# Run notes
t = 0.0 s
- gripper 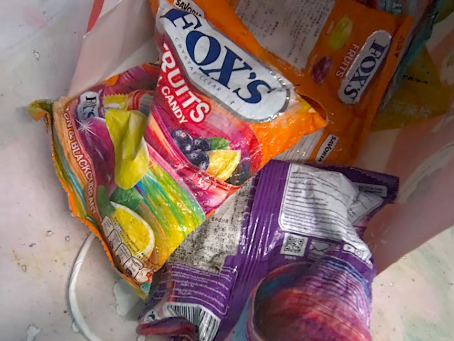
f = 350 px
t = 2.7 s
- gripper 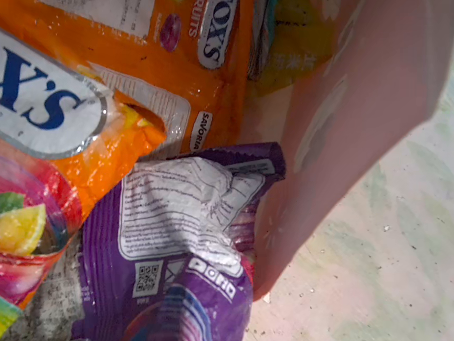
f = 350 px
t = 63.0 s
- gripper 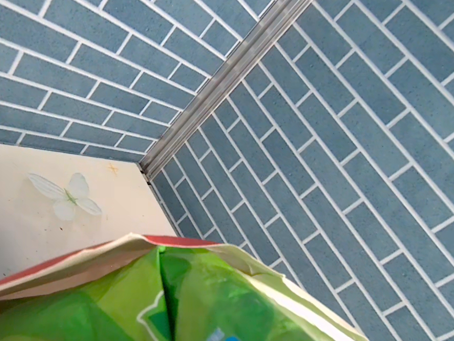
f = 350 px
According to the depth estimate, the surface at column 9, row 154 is 464 mm from the camera.
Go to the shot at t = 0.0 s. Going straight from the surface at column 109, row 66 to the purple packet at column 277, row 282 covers 169 mm.
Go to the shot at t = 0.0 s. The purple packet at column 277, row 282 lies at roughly 172 mm from the camera.
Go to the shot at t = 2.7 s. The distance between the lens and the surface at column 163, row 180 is 130 mm.
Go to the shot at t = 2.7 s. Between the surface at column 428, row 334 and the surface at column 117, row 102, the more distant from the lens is the surface at column 428, row 334.
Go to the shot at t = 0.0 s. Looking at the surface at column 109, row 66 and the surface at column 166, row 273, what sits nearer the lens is the surface at column 166, row 273.
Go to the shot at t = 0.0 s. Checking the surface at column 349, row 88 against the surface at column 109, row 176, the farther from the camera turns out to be the surface at column 349, row 88.
